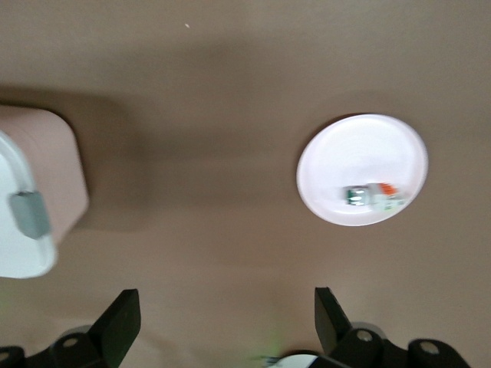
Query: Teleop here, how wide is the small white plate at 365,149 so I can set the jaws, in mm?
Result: 192 mm wide.
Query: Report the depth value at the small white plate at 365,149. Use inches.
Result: It's about 17.4 in away.
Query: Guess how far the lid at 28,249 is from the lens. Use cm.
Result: Its depth is about 39.4 cm.
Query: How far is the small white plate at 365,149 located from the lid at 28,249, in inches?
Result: Close to 19.4 in.
